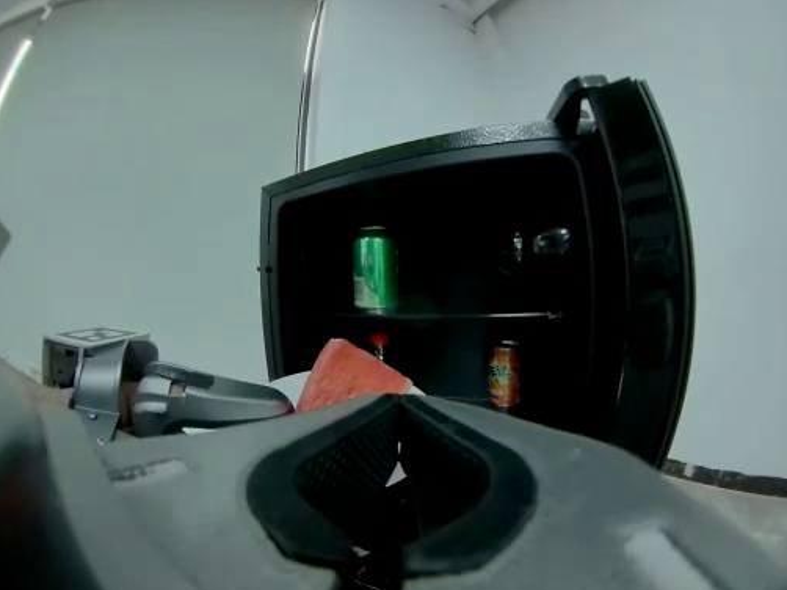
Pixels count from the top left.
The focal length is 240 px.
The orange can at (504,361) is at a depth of 377 millimeters.
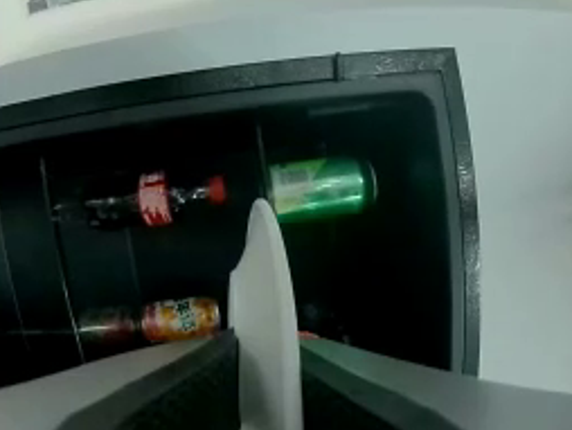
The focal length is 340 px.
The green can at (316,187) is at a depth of 327 millimeters.
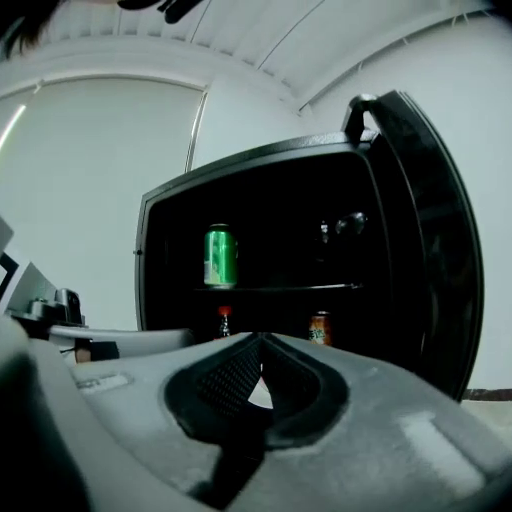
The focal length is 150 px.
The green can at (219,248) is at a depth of 255 millimeters.
